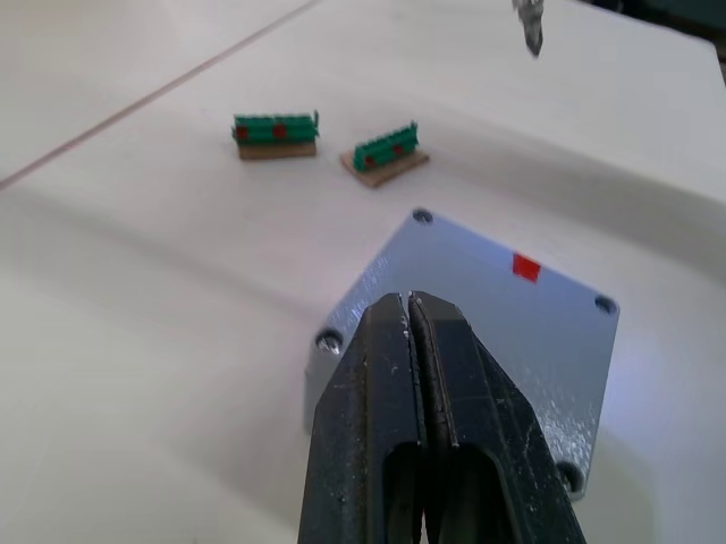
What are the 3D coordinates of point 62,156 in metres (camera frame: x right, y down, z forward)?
(-0.158, -0.060, 0.229)

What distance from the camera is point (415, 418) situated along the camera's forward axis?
60mm

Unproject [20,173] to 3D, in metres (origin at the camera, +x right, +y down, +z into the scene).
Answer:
(-0.170, -0.048, 0.217)

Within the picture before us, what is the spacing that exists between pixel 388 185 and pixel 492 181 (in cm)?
6.9

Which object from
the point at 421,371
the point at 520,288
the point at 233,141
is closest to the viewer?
the point at 421,371

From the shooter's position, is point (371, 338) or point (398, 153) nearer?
point (371, 338)

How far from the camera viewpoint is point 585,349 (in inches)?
5.10

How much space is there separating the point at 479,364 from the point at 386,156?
20.3cm

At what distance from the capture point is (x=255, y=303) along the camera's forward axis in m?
0.188

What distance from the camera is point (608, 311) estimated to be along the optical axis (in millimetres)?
143

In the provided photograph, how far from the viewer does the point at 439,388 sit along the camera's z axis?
6.4 cm

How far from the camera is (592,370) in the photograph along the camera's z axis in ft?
0.411

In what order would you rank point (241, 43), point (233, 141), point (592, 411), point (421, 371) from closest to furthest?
point (421, 371), point (592, 411), point (233, 141), point (241, 43)

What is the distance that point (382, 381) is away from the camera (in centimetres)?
6.5

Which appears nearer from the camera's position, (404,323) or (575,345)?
(404,323)

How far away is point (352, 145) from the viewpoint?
27.3cm

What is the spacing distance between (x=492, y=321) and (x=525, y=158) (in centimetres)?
20.2

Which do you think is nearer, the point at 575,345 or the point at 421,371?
the point at 421,371

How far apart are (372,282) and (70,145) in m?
0.203

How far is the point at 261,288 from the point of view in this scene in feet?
0.637

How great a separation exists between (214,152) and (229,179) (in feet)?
0.083

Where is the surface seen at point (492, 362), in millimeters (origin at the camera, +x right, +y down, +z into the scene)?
(20, 14, 71)

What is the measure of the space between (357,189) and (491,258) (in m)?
0.114
